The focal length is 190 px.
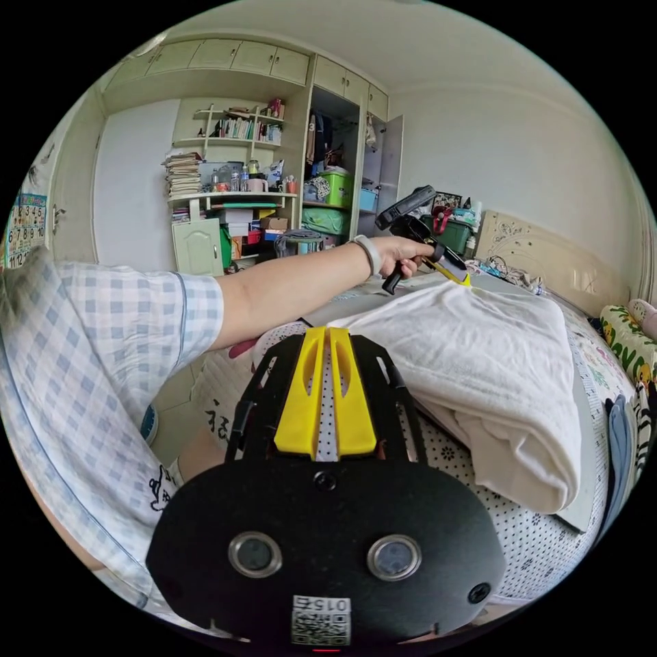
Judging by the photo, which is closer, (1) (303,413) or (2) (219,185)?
(1) (303,413)

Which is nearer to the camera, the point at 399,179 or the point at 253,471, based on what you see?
the point at 253,471

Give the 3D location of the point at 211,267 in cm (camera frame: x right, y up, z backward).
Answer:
(-107.3, 60.3, -151.2)

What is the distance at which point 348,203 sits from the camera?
2.044 metres

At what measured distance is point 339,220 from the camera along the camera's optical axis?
6.991 ft

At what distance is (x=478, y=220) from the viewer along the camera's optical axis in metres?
1.471

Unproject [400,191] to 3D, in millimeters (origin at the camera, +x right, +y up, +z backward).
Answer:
(925, 1855, -2028)

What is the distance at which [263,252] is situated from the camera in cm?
200.8

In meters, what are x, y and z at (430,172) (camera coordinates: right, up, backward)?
(1.224, 1.962, -1.658)

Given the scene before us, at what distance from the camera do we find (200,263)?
1.422 metres

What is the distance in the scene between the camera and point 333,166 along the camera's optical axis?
1.749 m

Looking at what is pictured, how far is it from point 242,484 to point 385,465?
0.137 ft

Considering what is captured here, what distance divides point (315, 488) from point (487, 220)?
2.511 meters

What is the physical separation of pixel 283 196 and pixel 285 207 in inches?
5.56

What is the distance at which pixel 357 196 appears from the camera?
77.06 inches

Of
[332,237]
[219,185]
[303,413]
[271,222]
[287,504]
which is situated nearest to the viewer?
[287,504]

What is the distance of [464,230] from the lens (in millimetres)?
1481

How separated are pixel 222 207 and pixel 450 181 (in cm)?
245.1

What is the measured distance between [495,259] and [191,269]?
2704mm

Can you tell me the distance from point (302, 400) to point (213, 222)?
1877 mm

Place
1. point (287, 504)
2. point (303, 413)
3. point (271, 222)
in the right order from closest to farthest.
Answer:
point (287, 504) → point (303, 413) → point (271, 222)

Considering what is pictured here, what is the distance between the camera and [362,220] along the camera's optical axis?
245.8cm

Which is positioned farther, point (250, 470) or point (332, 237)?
point (332, 237)
